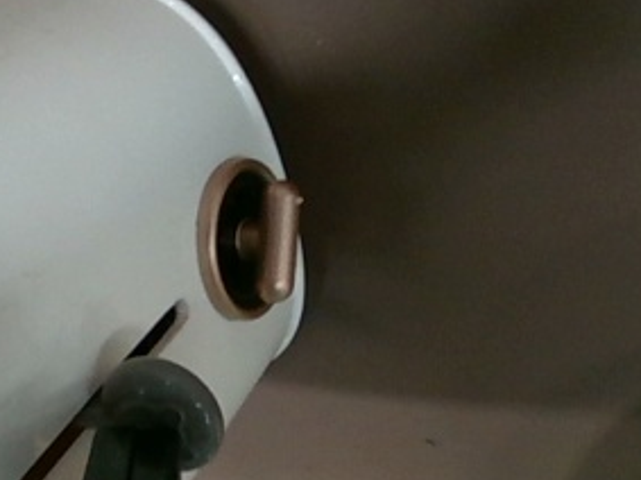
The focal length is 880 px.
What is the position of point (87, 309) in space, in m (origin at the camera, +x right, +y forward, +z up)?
(-0.045, 0.165, -0.013)

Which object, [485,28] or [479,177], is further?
[479,177]

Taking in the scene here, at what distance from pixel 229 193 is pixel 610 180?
0.09 meters

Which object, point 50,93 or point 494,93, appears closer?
point 50,93

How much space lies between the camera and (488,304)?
0.827 feet

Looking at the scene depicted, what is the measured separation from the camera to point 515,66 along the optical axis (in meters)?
0.21

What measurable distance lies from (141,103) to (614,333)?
0.451 feet

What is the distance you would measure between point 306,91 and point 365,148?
0.02m

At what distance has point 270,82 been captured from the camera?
238 mm

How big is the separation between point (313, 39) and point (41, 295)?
4.18 inches

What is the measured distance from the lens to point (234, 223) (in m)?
0.21

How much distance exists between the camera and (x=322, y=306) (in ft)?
0.90

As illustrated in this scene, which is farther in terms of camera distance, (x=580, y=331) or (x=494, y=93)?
(x=580, y=331)

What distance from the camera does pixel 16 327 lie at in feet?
0.49

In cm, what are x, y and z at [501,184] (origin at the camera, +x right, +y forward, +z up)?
(4.5, 23.0, 1.5)

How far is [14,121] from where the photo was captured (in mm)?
167

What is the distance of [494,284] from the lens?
0.25 meters

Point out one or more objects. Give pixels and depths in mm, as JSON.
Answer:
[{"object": "bronze round dial", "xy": [252, 241], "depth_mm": 211}, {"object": "grey toaster button", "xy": [161, 410], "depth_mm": 150}]
